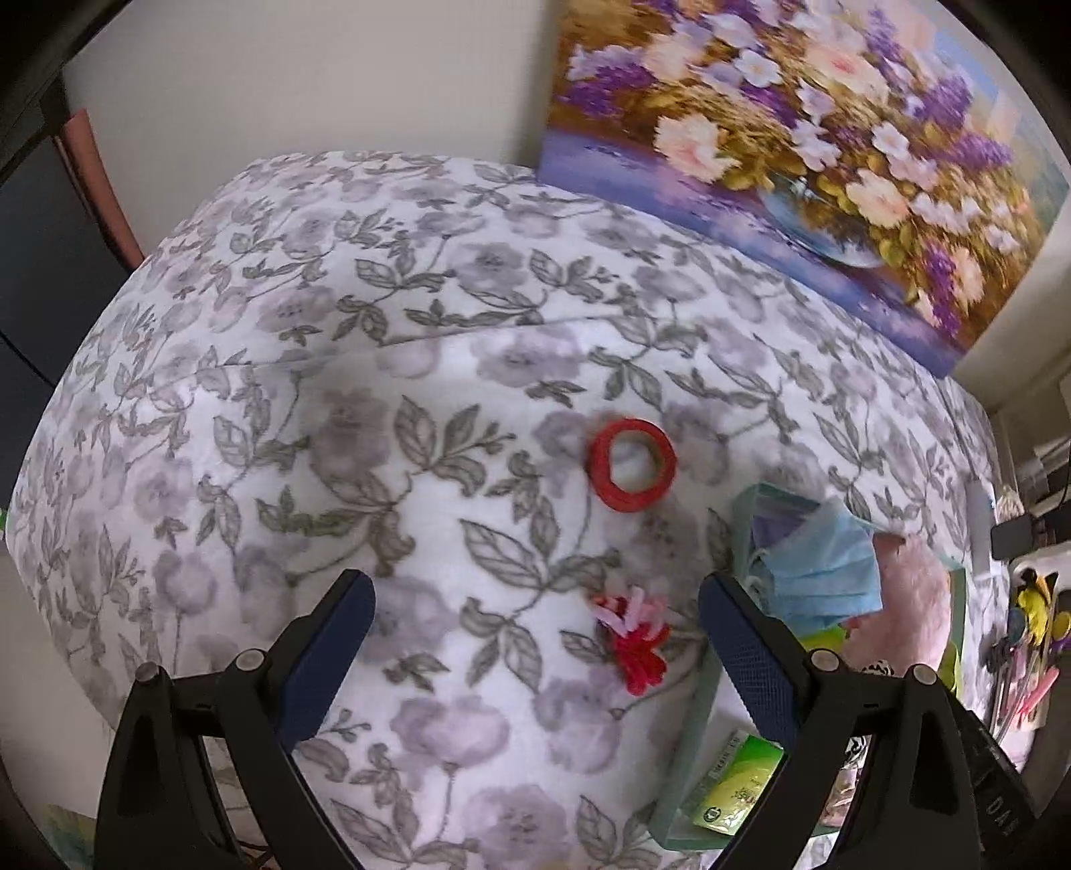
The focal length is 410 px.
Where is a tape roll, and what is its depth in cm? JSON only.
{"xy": [619, 500], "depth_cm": 23.9}
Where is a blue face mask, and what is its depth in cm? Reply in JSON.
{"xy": [820, 578], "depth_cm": 18.6}
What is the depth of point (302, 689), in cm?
6.7
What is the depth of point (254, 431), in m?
0.25
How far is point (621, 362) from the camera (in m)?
0.29
